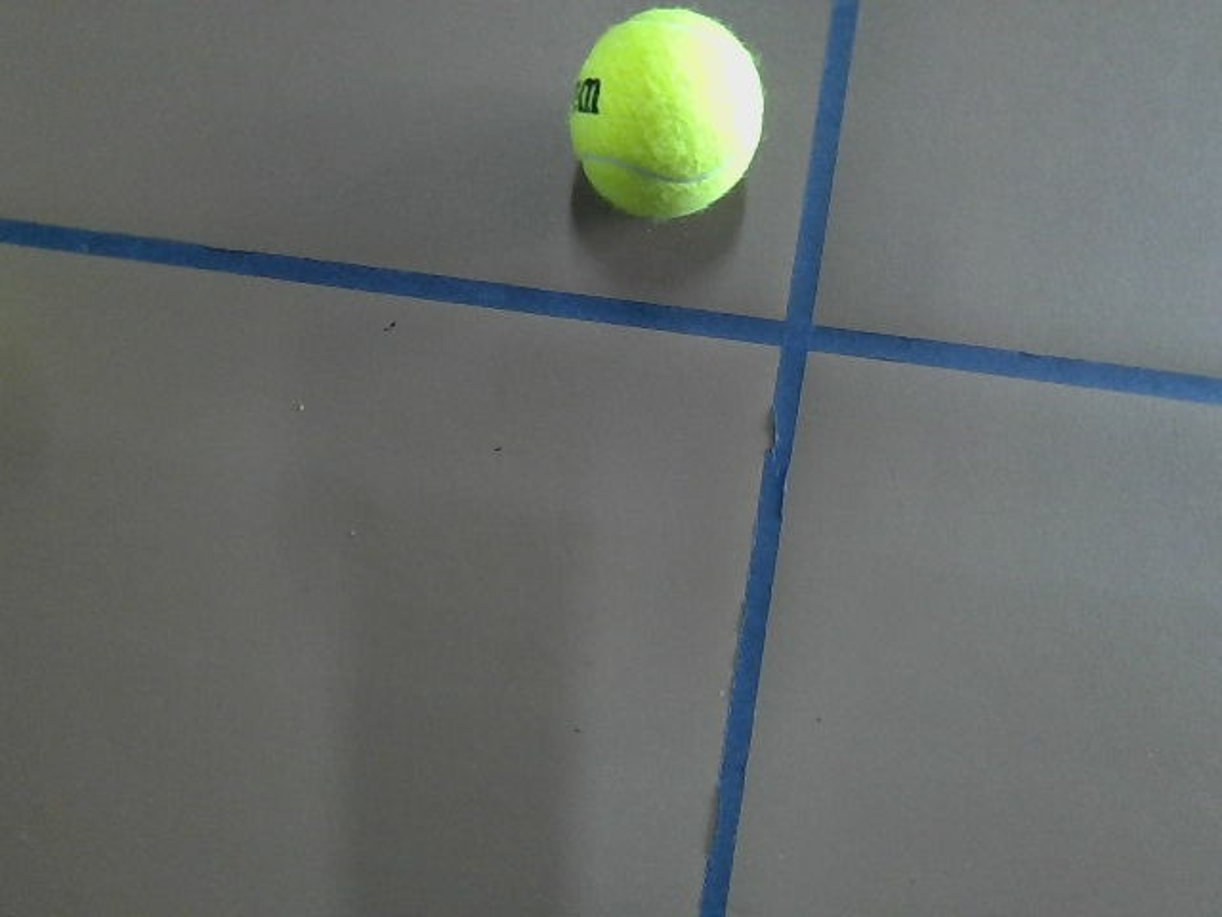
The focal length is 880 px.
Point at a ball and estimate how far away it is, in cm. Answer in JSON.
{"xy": [669, 100], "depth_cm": 28.1}
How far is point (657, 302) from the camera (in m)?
0.35
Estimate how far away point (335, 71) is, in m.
0.35
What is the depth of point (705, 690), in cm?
34.8
